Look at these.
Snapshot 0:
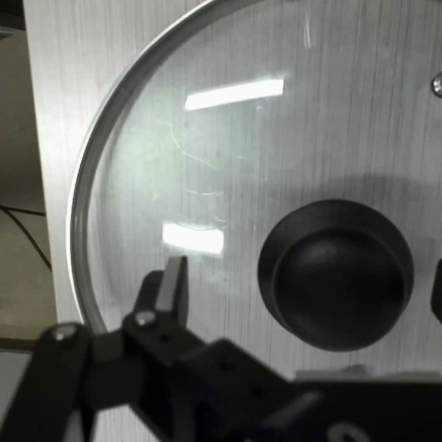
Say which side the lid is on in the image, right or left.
right

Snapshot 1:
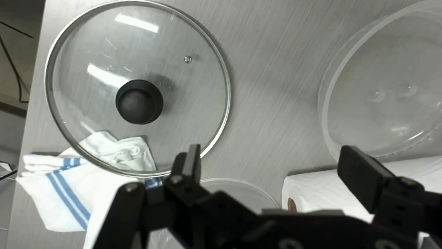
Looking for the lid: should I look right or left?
left

